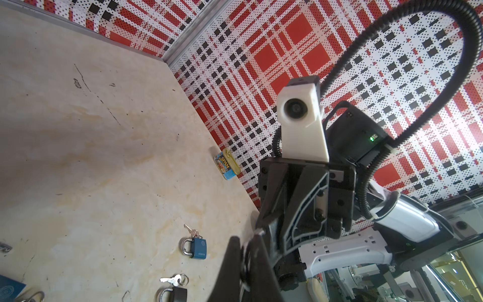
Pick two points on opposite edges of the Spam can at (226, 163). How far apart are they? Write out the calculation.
Physical size: about 9.4 cm
Opposite edges: (220, 152), (234, 176)
Size in the image = sqrt((234 - 220)^2 + (176 - 152)^2) = 28 px
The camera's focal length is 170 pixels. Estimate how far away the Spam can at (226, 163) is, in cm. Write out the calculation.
Distance = focal length * physical size / size in the image = 170 * 9.4 / 28 = 57.1 cm
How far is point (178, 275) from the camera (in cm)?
31.6
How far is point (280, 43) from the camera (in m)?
0.626
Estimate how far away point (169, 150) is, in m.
0.459
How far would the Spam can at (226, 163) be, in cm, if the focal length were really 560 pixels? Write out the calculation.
Distance = focal length * physical size / size in the image = 560 * 9.4 / 28 = 188.0 cm
